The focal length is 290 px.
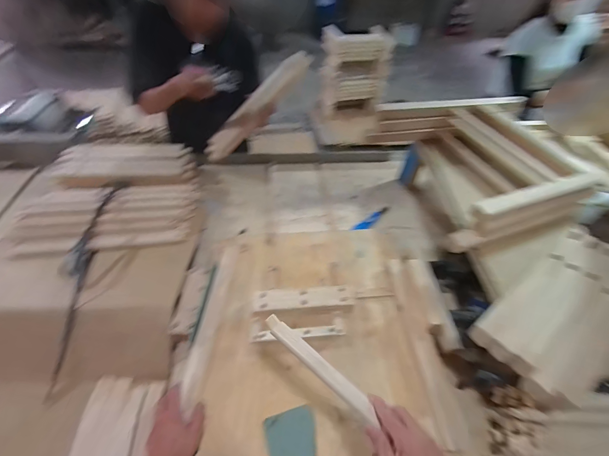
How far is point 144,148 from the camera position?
3.355 ft

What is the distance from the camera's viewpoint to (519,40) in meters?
1.24

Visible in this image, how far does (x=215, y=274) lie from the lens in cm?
75.1

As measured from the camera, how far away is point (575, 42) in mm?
1204

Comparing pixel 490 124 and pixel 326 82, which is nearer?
pixel 490 124

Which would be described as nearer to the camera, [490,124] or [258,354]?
[258,354]

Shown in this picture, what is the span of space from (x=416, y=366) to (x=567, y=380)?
0.25 m

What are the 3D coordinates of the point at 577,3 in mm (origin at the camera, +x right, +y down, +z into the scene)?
(1034, -851, 1090)

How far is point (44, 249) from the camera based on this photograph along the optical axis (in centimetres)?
76.5

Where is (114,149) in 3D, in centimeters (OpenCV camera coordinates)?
(-65.5, -27.1, 99.3)

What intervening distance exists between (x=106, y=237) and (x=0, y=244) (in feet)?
0.92

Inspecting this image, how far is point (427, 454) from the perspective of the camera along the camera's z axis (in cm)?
37.2

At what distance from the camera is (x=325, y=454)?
0.55 metres

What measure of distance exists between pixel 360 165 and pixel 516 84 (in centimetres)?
87.4

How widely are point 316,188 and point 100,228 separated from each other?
69.4 cm

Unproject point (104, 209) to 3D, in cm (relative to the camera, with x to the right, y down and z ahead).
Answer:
(-54.0, -5.1, 77.9)

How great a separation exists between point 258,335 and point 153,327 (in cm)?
23.3

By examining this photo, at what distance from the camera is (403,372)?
2.089ft

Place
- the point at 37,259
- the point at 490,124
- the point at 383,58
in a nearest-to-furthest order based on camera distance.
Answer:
the point at 37,259
the point at 490,124
the point at 383,58

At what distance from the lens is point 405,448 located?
0.38 metres

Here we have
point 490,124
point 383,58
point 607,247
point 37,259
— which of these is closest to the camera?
point 607,247

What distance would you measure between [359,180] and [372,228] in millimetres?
257

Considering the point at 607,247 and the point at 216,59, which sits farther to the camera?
the point at 216,59
